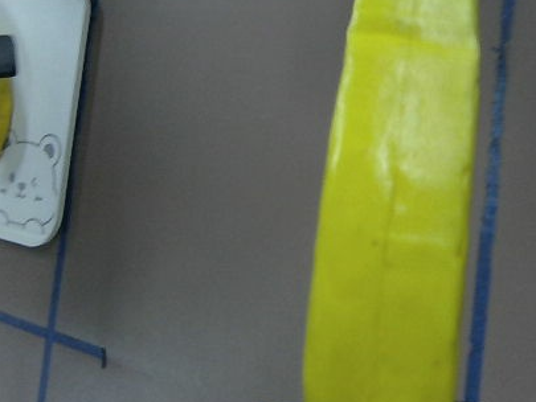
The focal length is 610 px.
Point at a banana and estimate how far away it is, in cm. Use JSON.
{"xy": [381, 353], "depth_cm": 11.9}
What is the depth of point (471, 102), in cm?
12.8
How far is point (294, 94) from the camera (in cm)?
49.0
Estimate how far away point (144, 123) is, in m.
0.560
